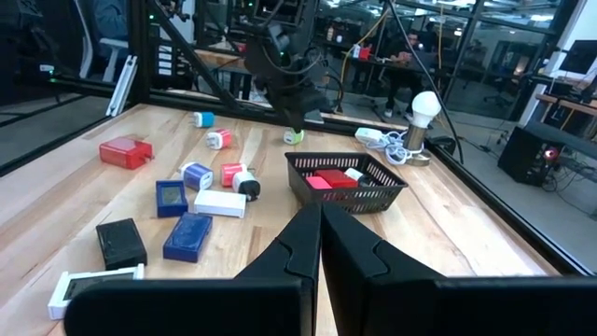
Prompt: Which way, left or right in the camera's view, would the white rectangle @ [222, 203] move if kicked on the side turned toward the red charger block @ [125, 152]?
Response: right

Prompt: Is a rightward move in the image the correct choice for getting from the white rectangle to the red charger block @ [125, 152]?
Response: no

